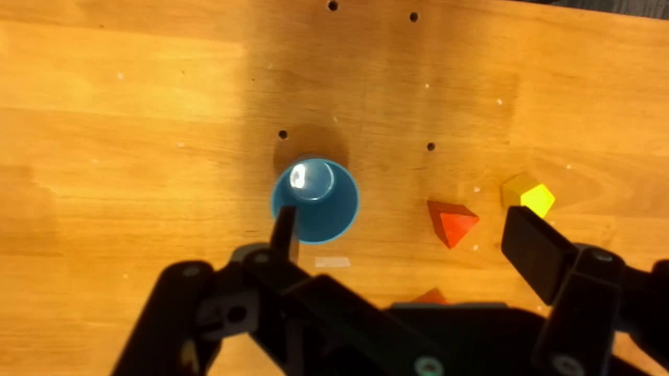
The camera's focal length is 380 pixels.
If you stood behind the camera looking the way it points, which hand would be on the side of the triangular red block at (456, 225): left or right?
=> Right
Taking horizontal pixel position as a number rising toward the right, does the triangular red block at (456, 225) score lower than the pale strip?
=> No
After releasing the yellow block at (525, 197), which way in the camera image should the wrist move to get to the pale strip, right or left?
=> Left
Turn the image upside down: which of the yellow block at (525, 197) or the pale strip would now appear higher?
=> The pale strip
